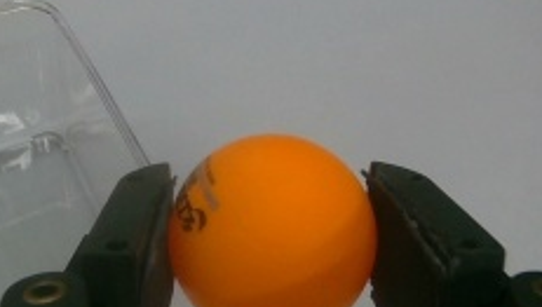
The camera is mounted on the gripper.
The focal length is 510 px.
estimated depth of the orange ball at 271,235	0.072 metres
straight-line distance the orange ball at 271,235 to the spot at pixel 317,247	0.007 metres
foreground pick, the spot at pixel 317,247 vs the spot at pixel 242,97	the spot at pixel 317,247
depth reading for the spot at pixel 69,139	0.235 metres
more remote of the spot at pixel 235,261 and the spot at pixel 144,5	the spot at pixel 144,5
lens-to-spot at pixel 134,205 distance	0.084 metres
sensor-to-spot at pixel 407,235 distance	0.078 metres
est. distance the spot at pixel 134,205 to the spot at pixel 144,5	0.240 metres
